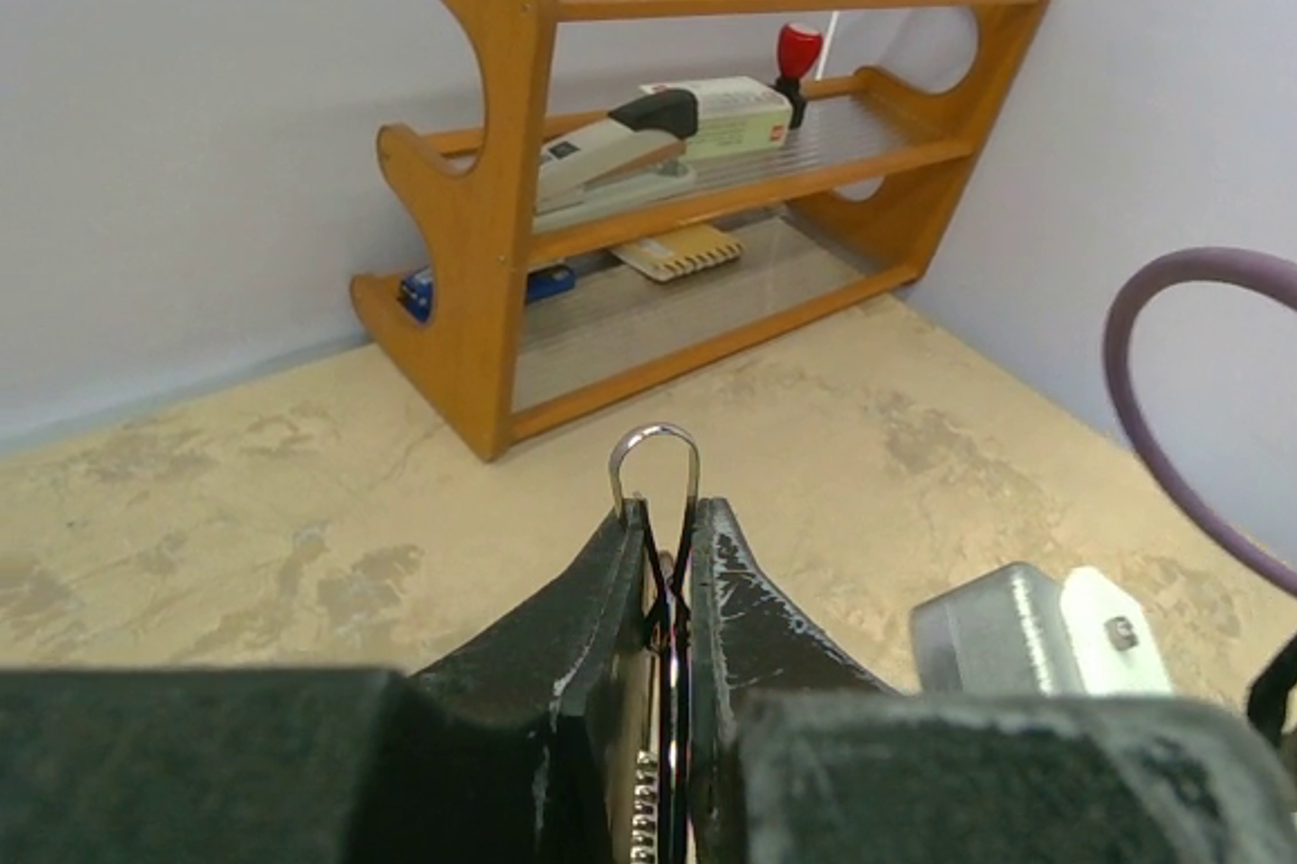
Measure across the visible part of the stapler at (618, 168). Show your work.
Physical size ≈ 5.4 cm
Opposite edges: (606, 119), (628, 206)
Size in pixels = √((628 - 606)² + (206 - 119)²) = 90 px
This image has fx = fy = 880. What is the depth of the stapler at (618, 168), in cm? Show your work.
Distance from the camera = focal length · physical size / size in pixels = 880 · 5.4 / 90 = 52.8 cm
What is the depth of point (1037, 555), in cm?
60.0
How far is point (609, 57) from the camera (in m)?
0.684
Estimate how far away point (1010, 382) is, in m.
0.758
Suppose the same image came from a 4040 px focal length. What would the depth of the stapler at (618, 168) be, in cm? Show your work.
Distance from the camera = focal length · physical size / size in pixels = 4040 · 5.4 / 90 = 242.4 cm
